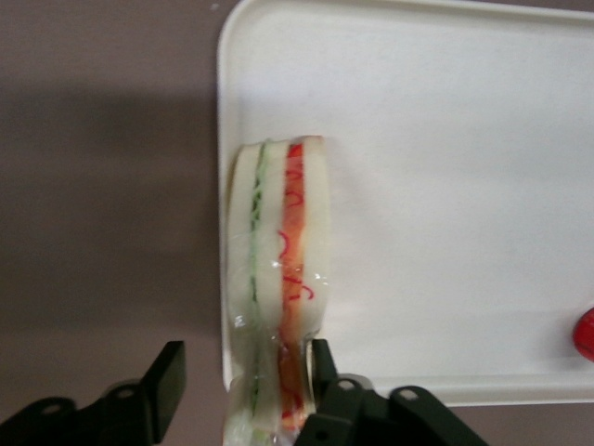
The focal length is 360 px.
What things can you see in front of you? A wrapped sandwich, a white tray, a shiny red object and black gripper fingers
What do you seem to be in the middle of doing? Picking up or placing a wrapped sandwich at a tray
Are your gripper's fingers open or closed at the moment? Open
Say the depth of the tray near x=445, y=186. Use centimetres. Around 22.6cm.
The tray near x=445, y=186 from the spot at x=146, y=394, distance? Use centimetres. Around 19.7cm.
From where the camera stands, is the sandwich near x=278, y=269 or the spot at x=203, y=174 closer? The sandwich near x=278, y=269.
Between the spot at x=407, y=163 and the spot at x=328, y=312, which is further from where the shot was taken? The spot at x=328, y=312.
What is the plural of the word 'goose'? Geese
